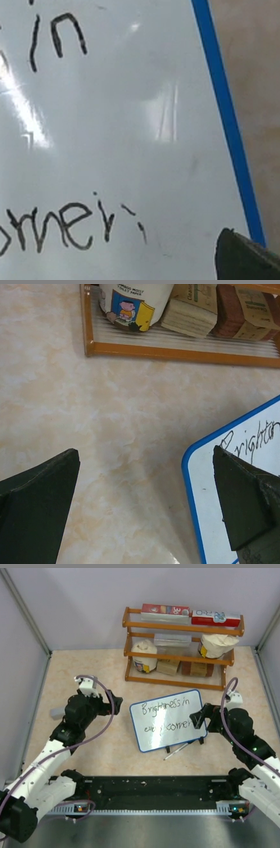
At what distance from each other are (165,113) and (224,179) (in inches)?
1.54

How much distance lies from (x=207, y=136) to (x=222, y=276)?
0.091 m

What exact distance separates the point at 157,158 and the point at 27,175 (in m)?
0.067

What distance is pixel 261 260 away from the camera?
119mm

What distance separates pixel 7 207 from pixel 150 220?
76mm

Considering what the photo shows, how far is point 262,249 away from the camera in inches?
4.98

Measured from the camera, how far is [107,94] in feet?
0.735

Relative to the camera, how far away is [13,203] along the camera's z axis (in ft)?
0.840

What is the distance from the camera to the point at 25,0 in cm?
21.7

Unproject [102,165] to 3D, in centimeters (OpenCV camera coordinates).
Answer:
(-1.8, 1.2, 23.7)

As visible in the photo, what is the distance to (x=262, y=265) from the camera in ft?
0.385

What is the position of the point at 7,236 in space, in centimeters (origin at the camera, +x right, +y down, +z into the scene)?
(-7.2, 5.3, 26.4)

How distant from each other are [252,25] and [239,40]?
0.040ft

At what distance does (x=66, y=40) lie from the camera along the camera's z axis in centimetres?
21.9

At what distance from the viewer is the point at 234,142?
22.0 cm

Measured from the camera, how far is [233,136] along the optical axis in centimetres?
22.0

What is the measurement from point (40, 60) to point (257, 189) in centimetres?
15.0

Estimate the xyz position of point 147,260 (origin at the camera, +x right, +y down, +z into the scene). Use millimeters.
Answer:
(3, 60, 250)
